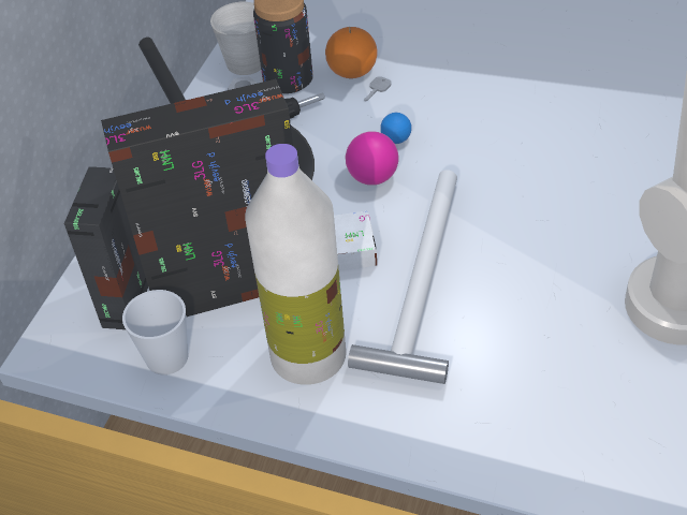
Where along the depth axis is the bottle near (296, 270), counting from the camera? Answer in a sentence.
The z-distance from the camera to the bottle near (296, 270) is 1.06 m.

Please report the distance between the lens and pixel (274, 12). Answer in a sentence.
Measured from the camera, pixel (274, 12) is 1.44 m away.

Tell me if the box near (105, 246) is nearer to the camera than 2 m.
yes

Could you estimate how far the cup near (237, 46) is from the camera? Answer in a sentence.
The cup near (237, 46) has a depth from the camera of 1.53 m.

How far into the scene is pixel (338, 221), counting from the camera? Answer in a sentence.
Pixel (338, 221) appears at a camera distance of 1.32 m.

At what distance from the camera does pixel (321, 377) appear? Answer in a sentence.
Pixel (321, 377) appears at a camera distance of 1.19 m.

